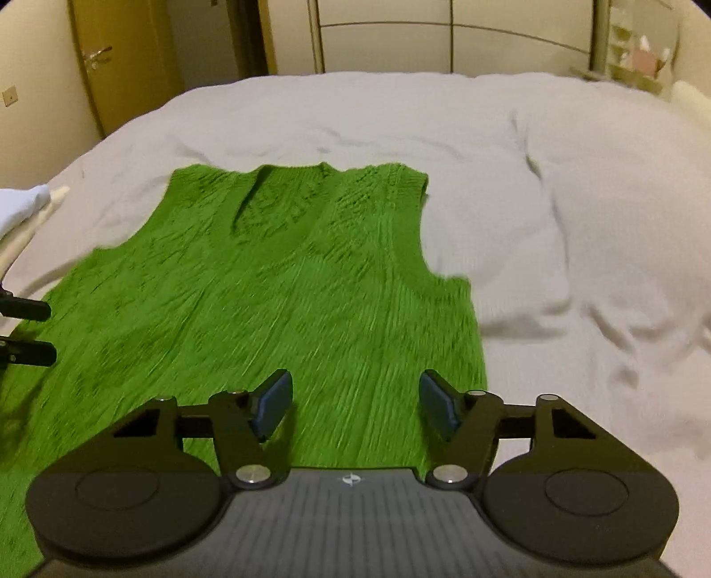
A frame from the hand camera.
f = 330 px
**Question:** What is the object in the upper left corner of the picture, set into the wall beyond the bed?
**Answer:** It is a brown door with a metal handle.

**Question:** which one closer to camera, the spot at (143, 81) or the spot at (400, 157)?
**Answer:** The spot at (400, 157) is the nearer one.

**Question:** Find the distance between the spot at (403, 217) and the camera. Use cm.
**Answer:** 27.3 centimetres.

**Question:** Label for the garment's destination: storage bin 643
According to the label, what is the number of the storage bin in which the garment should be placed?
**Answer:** Storage bin 643

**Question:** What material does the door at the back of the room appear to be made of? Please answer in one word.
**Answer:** Wood

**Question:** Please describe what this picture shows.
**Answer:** A green sleeveless knitted garment lies spread on a bed with pale bedding, with black gripper parts in the foreground and a door and cabinets in the background.

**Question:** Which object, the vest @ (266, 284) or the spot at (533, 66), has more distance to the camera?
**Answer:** The spot at (533, 66) sits farther back.

